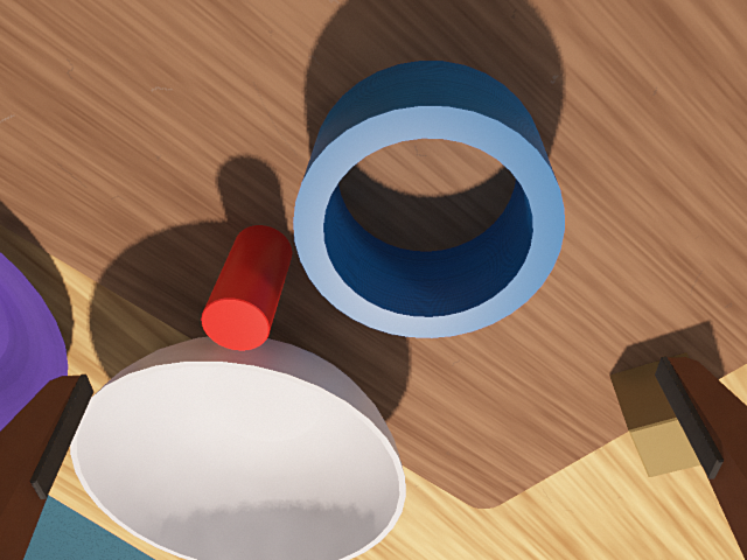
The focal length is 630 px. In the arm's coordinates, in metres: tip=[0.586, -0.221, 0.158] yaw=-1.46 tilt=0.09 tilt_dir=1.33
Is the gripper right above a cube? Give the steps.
Cube: pixel (653, 421)
Where the gripper would land: (396, 114)
Error right in the picture ~ 0.119 m
Error up in the picture ~ -0.154 m
Picture right, in the arm's axes = (cos(yaw), sin(yaw)) = (cos(-1.46), sin(-1.46)) = (0.111, -0.994)
Picture up, in the arm's axes = (-sin(yaw), cos(yaw)) = (0.994, 0.111)
Move = error right * picture right + error up * picture up = 0.119 * (0.111, -0.994) + (-0.154) * (0.994, 0.111) = (-0.140, -0.135) m
Target = tip + move = (0.586, -0.221) + (-0.140, -0.135) = (0.446, -0.356) m
Distance to move = sqrt((-0.140)**2 + (-0.135)**2) = 0.194 m
Lined up (within 0.02 m)? 0.194 >= 0.02, so no
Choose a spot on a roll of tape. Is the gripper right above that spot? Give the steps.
Roll of tape: pixel (446, 275)
Where the gripper would land: (396, 114)
Error right in the picture ~ 0.020 m
Error up in the picture ~ -0.083 m
Picture right, in the arm's axes = (cos(yaw), sin(yaw)) = (cos(-1.46), sin(-1.46)) = (0.111, -0.994)
Picture up, in the arm's axes = (-sin(yaw), cos(yaw)) = (0.994, 0.111)
Move = error right * picture right + error up * picture up = 0.020 * (0.111, -0.994) + (-0.083) * (0.994, 0.111) = (-0.080, -0.029) m
Target = tip + move = (0.586, -0.221) + (-0.080, -0.029) = (0.506, -0.250) m
Distance to move = sqrt((-0.080)**2 + (-0.029)**2) = 0.085 m
Lined up (within 0.02 m)? 0.085 >= 0.02, so no
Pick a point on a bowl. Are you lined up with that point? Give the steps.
Bowl: pixel (241, 455)
Where the gripper would land: (396, 114)
Error right in the picture ~ -0.096 m
Error up in the picture ~ -0.226 m
Picture right, in the arm's axes = (cos(yaw), sin(yaw)) = (cos(-1.46), sin(-1.46)) = (0.111, -0.994)
Picture up, in the arm's axes = (-sin(yaw), cos(yaw)) = (0.994, 0.111)
Move = error right * picture right + error up * picture up = -0.096 * (0.111, -0.994) + (-0.226) * (0.994, 0.111) = (-0.235, 0.070) m
Target = tip + move = (0.586, -0.221) + (-0.235, 0.070) = (0.351, -0.151) m
Distance to move = sqrt((-0.235)**2 + 0.070**2) = 0.245 m
Lined up (within 0.02 m)? 0.245 >= 0.02, so no
